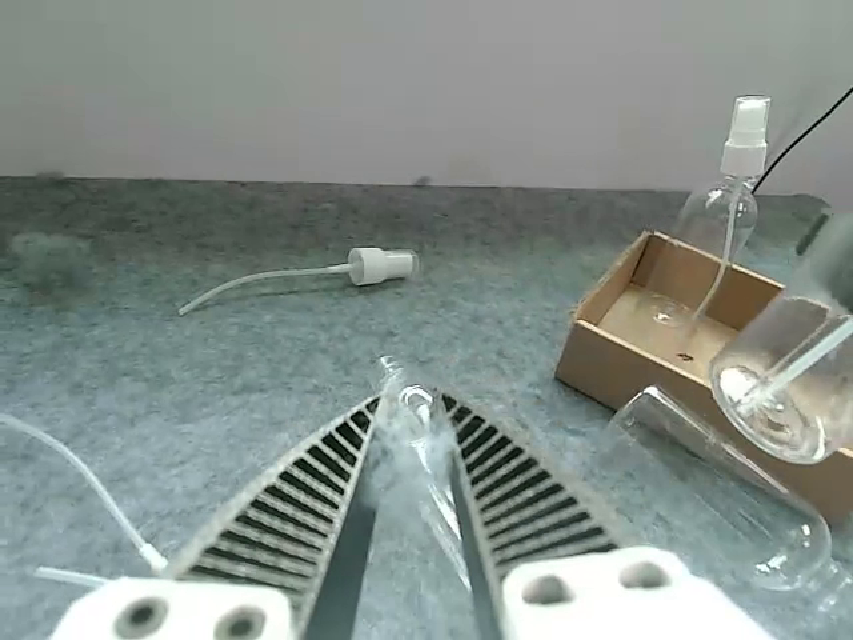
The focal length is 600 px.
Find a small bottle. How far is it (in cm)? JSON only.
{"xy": [717, 216], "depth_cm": 36.4}
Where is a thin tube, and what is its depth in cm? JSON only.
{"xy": [215, 292], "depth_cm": 33.8}
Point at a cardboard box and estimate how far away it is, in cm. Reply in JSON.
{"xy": [620, 352], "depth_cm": 30.9}
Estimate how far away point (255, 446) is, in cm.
26.2
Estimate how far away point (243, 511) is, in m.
0.096
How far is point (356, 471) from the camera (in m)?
0.111
